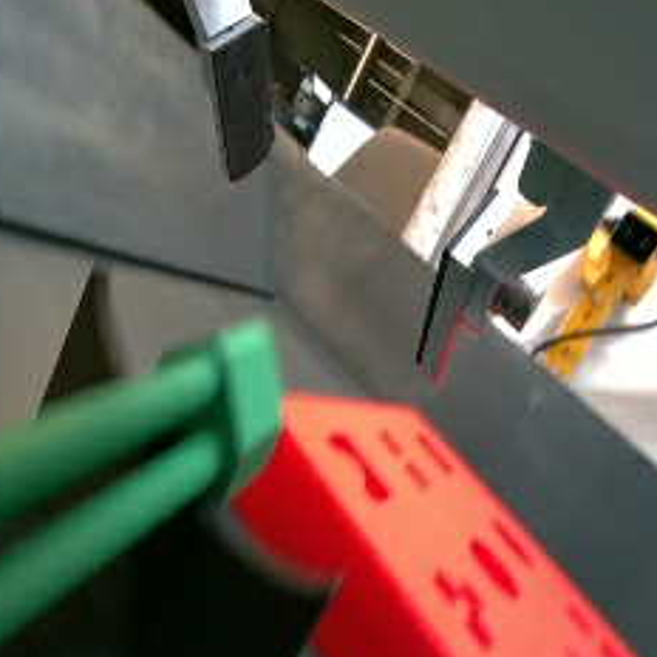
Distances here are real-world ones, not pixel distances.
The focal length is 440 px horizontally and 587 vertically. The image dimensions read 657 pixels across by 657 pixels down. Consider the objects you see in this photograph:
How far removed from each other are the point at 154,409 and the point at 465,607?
17.6 centimetres

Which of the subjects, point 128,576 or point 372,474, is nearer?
point 128,576

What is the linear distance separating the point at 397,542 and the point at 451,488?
129 mm

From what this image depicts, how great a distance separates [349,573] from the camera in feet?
0.669

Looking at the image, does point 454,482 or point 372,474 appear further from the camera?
point 454,482

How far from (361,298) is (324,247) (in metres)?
0.077

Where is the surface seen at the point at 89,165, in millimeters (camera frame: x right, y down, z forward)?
(-197, -101, 354)

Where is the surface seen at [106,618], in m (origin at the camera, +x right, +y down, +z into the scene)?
(-0.077, 0.075, 0.148)

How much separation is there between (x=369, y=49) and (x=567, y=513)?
399.6 centimetres

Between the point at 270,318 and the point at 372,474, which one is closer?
the point at 372,474

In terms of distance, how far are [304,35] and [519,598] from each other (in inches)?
173.27

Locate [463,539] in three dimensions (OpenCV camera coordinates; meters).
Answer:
(0.084, 0.099, 0.278)

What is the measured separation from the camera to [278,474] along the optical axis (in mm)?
230

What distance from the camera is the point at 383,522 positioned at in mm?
225

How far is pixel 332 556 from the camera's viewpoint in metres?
0.209

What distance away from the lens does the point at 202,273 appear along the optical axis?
46.9 cm

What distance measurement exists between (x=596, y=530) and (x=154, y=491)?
1.612 ft

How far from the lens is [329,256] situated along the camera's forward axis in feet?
1.973

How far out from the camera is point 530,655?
22.5cm

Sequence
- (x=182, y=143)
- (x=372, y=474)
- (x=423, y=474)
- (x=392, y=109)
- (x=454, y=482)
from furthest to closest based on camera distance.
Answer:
(x=392, y=109), (x=182, y=143), (x=454, y=482), (x=423, y=474), (x=372, y=474)

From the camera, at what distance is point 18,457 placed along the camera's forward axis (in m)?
0.087

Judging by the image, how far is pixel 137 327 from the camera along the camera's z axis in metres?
0.315

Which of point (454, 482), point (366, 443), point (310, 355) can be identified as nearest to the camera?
point (366, 443)
